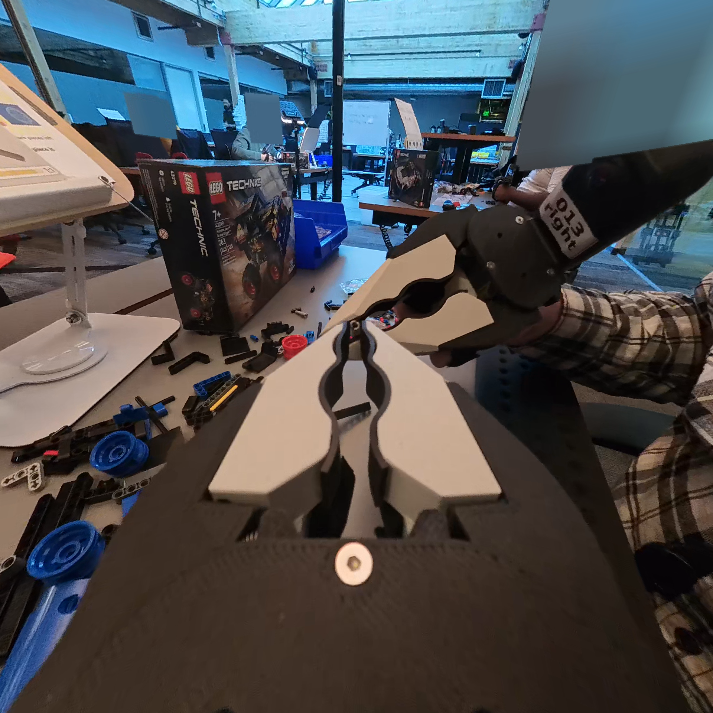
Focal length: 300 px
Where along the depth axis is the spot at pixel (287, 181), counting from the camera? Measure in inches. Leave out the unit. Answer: 19.8
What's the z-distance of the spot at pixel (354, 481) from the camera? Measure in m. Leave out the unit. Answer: 0.239
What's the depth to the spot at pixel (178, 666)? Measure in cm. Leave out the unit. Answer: 3.9
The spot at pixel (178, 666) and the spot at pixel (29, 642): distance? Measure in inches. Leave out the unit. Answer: 8.1
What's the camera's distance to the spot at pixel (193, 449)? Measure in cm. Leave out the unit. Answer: 7.3
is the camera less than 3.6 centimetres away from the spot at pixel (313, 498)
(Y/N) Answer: N
